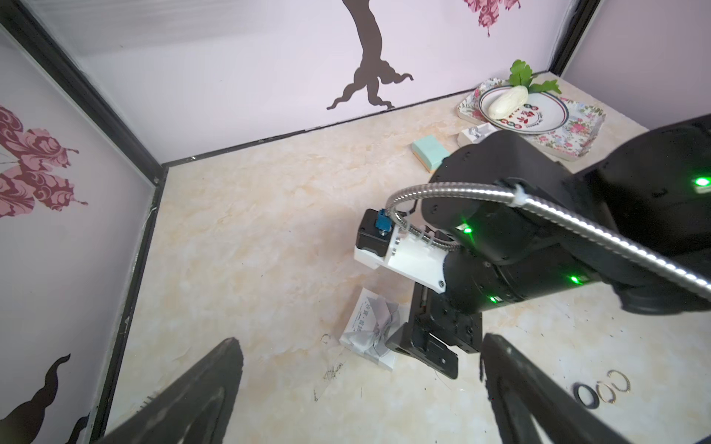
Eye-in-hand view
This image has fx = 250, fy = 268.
### Is the separation between the white ribboned box at (379, 316) and the tool tip below 0.4 m?
Yep.

